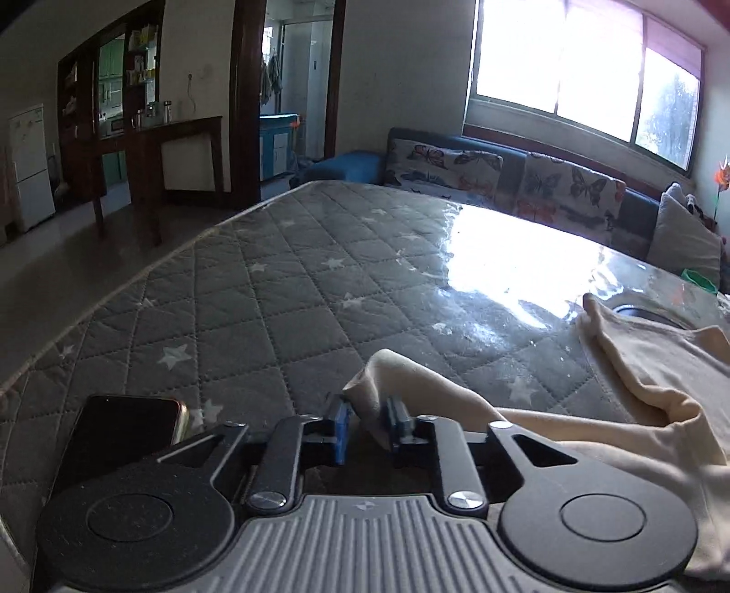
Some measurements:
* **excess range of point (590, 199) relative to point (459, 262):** 1.1m
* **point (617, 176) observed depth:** 1.7m
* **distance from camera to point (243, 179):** 2.4m
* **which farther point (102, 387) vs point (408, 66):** point (408, 66)
